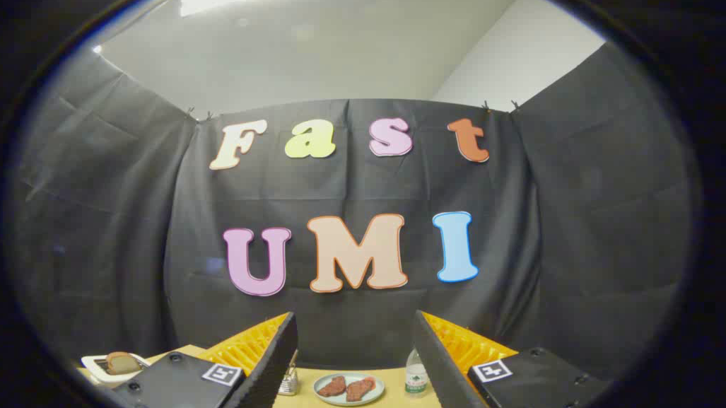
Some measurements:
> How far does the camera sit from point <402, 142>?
The camera sees point <402, 142> at a depth of 0.988m.
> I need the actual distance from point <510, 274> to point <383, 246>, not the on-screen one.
Going straight from point <510, 274> to point <383, 246> covers 0.571m.
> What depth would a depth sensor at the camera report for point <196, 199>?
The camera depth at point <196, 199> is 0.838m.
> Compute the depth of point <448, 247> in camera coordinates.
From the lens, point <448, 247> is about 0.837m away.
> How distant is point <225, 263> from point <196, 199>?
The direct distance between point <196, 199> and point <225, 263> works out to 0.365m.
